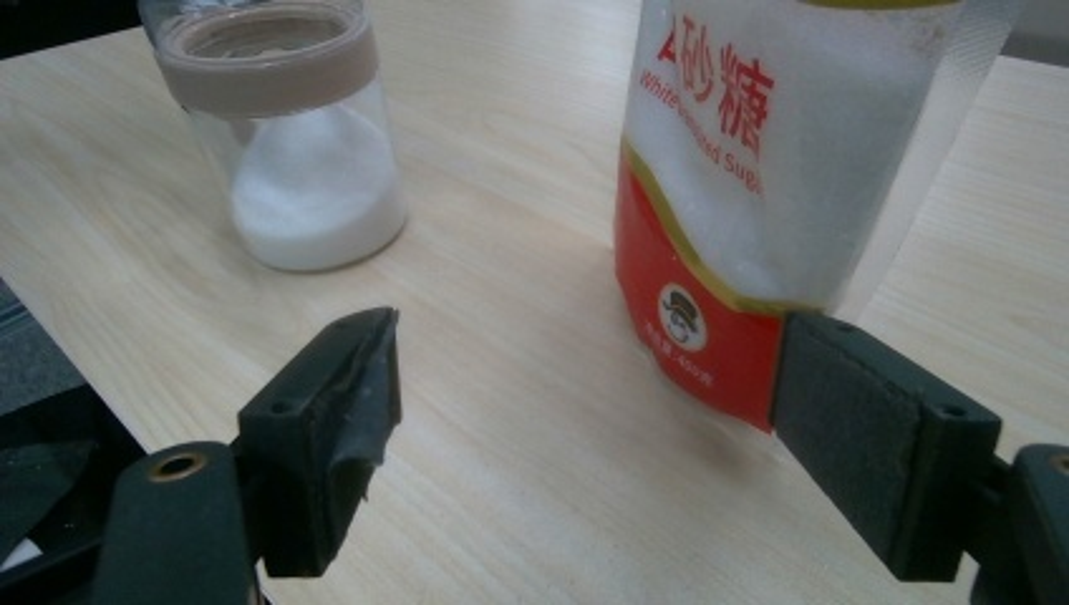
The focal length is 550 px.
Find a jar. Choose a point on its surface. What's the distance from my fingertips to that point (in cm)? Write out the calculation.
Where the fingertips would meet: pixel (576, 334), depth ~ 11.2 cm
Jar: pixel (268, 61), depth ~ 18.6 cm
Forward = object depth - fingertip depth = 18.6 - 11.2 = 7.4 cm
Right of the fingertips ~ -9.9 cm
Down from the fingertips ~ -8.9 cm
Total distance = sqrt(forward**2 + right**2 + down**2) = sqrt(7.4**2 + (-9.9)**2 + (-8.9)**2) = 15.2 cm
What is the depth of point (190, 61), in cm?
18.8
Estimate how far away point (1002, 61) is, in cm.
40.9
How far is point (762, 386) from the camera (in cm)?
16.2
